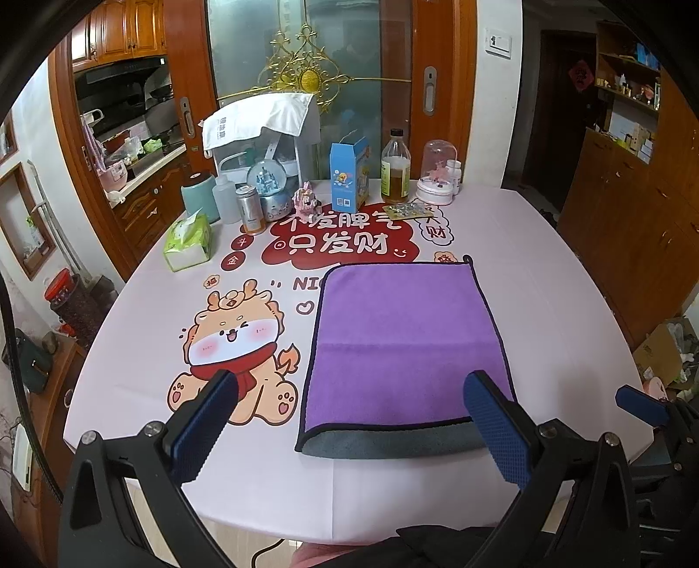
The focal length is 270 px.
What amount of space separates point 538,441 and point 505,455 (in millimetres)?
15

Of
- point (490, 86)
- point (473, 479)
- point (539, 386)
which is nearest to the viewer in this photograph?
point (473, 479)

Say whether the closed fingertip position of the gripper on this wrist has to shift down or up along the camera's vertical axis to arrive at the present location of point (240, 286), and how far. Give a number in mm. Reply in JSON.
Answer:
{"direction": "up", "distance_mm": 54}

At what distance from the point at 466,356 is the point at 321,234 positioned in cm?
39.7

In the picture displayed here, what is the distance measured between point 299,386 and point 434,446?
0.630 ft

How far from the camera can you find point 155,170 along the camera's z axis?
4.200 feet

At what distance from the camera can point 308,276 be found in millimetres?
495

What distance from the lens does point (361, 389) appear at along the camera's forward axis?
33.7 cm

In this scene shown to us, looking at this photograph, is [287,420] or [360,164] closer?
[287,420]

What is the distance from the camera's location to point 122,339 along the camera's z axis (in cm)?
39.5

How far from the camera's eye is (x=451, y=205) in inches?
26.63

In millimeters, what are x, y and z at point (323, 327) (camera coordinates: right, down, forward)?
(-37, 48, 409)

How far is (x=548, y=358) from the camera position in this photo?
13.59 inches

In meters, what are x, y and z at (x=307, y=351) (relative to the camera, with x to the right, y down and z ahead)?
(-0.059, 0.080, 0.387)

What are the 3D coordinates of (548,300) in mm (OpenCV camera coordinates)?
(400, 8, 429)

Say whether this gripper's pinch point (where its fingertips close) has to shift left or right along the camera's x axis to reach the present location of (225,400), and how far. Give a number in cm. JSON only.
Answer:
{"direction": "left", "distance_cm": 5.1}

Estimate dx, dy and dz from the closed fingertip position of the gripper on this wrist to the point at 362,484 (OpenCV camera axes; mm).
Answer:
(17, 183, 124)

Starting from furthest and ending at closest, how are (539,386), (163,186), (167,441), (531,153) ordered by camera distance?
(531,153) → (163,186) → (539,386) → (167,441)

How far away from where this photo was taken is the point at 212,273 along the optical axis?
1.693ft

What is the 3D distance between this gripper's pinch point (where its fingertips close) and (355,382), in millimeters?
229

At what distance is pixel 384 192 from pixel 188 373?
605 millimetres

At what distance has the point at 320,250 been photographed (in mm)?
548

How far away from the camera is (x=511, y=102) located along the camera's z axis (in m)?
0.562

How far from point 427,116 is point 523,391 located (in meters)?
0.770

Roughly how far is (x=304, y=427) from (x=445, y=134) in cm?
85.3

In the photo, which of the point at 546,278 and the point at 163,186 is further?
the point at 163,186

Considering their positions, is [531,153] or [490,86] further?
[531,153]
